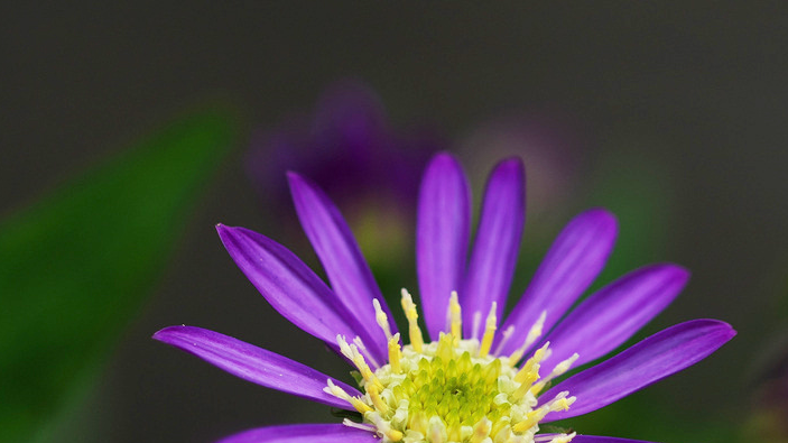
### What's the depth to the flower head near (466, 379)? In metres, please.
It's 0.107 metres away.

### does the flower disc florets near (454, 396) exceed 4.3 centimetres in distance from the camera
Yes.

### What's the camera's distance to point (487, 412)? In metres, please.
About 0.105 metres from the camera.

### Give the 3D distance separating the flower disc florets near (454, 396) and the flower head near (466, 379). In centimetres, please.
~0.2 centimetres

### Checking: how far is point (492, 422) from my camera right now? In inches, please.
Maybe 4.1 inches.

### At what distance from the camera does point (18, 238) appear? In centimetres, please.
Its depth is about 10.5 centimetres.

